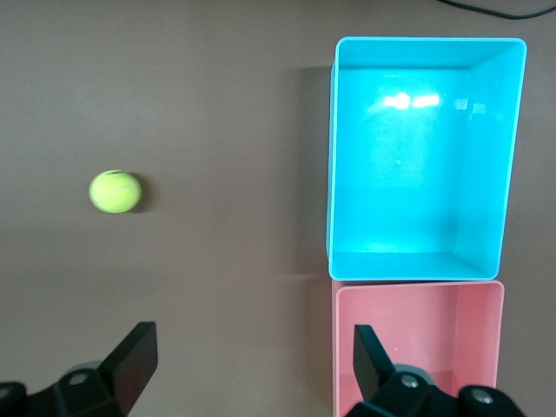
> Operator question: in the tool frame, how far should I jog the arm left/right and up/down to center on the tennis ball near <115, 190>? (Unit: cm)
23.6 cm left / 4.9 cm up
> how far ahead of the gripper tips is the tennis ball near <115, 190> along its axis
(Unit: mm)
About 352 mm
